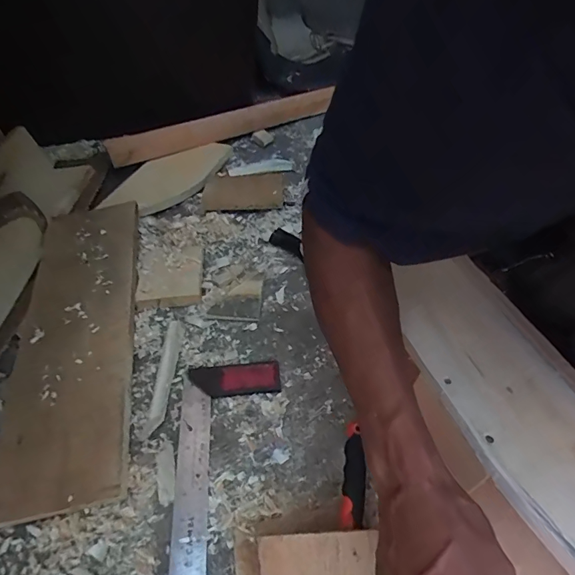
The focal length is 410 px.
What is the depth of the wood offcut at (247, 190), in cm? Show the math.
Edges: (202, 194), (283, 191)
Physical span ~ 16.3 cm
Span in the image = sqrt((283 - 202)**2 + (194 - 191)**2) = 81 px
Depth = focal length * physical span / span in the image = 410 * 16.3 / 81 = 82.5 cm
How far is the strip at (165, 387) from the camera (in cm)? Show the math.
Edges: (177, 320), (150, 436)
Physical span ~ 16.2 cm
Span in the image = sqrt((177 - 150)**2 + (436 - 320)**2) = 119 px
Depth = focal length * physical span / span in the image = 410 * 16.2 / 119 = 55.8 cm
